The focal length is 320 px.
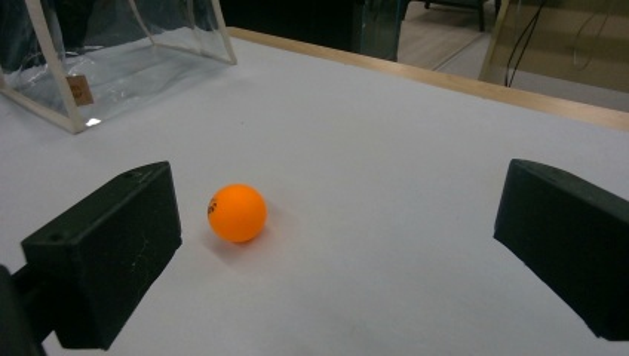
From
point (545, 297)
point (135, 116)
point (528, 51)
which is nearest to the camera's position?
point (545, 297)

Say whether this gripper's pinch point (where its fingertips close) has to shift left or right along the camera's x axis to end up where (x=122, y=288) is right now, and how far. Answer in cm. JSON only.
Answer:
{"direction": "left", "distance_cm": 4.8}

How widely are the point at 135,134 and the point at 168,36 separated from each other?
265 mm

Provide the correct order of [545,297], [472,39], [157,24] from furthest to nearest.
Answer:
1. [472,39]
2. [157,24]
3. [545,297]

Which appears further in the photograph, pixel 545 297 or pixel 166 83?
pixel 166 83

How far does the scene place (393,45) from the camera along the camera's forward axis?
2226 mm

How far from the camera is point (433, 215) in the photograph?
9.69 inches

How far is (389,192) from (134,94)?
35.7cm

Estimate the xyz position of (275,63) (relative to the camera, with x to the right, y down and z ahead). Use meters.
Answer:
(-0.060, -0.177, 0.498)

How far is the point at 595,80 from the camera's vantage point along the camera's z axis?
1219 mm

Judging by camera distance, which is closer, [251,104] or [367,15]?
[251,104]

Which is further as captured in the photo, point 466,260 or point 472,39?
point 472,39

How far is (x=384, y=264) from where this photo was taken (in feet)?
0.70

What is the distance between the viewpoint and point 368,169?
0.29 meters

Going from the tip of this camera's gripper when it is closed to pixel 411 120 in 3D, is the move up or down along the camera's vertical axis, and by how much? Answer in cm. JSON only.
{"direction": "up", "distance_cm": 7.0}

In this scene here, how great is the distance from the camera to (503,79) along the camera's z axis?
4.581 feet

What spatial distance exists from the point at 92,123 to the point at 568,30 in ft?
5.07

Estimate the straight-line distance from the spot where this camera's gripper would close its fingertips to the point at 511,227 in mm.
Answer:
52

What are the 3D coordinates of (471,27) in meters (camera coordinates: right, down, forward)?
(1.494, -1.431, 3.048)

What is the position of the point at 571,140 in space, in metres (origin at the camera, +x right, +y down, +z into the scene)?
(0.256, -0.037, 0.318)

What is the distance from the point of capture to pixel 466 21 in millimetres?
3205

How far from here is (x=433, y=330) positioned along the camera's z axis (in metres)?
0.18

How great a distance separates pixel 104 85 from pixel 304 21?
1.38 metres

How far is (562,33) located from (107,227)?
1.61 meters

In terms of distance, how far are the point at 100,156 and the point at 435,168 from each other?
323mm

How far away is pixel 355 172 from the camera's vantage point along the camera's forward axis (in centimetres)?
28.9

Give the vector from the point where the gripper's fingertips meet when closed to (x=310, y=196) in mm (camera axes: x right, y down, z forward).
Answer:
(-11, 9, 154)
